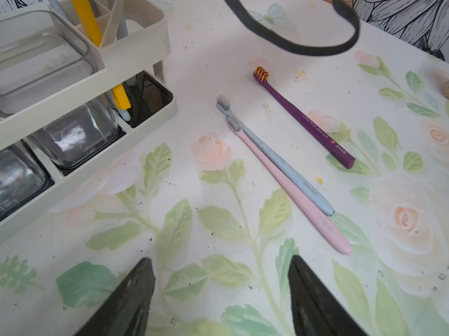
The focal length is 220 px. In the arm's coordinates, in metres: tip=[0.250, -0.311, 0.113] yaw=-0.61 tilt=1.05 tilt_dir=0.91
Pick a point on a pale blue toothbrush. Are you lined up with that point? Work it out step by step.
Pale blue toothbrush: at (299, 181)
Where the gripper would land if lowered vertically: (211, 284)
Gap right in the image: about 0.095 m
Gap up in the image: about 0.092 m
Image right, in the arm's axes = (cos(yaw), sin(yaw)) = (cos(-0.61), sin(-0.61)) = (0.820, -0.573)
Image up, in the arm's axes = (-sin(yaw), cos(yaw)) = (0.573, 0.820)
Move = gap right * image right + gap up * image up = 0.095 * (0.820, -0.573) + 0.092 * (0.573, 0.820) = (0.131, 0.021) m
Goal = tip + move = (0.250, -0.311) + (0.131, 0.021) = (0.381, -0.290) m
Length of the move = sqrt(0.131^2 + 0.021^2) = 0.133 m
Lined up (within 0.02 m)? 0.133 >= 0.02, so no
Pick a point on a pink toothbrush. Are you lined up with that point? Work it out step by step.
Pink toothbrush: at (329, 230)
Where the gripper would land if lowered vertically: (211, 284)
Gap right in the image: about 0.116 m
Gap up in the image: about 0.042 m
Image right, in the arm's axes = (cos(yaw), sin(yaw)) = (cos(-0.61), sin(-0.61)) = (0.820, -0.573)
Image up, in the arm's axes = (-sin(yaw), cos(yaw)) = (0.573, 0.820)
Move = gap right * image right + gap up * image up = 0.116 * (0.820, -0.573) + 0.042 * (0.573, 0.820) = (0.119, -0.032) m
Goal = tip + move = (0.250, -0.311) + (0.119, -0.032) = (0.369, -0.343) m
Length of the move = sqrt(0.119^2 + (-0.032)^2) = 0.123 m
Lined up (within 0.02 m)? 0.123 >= 0.02, so no
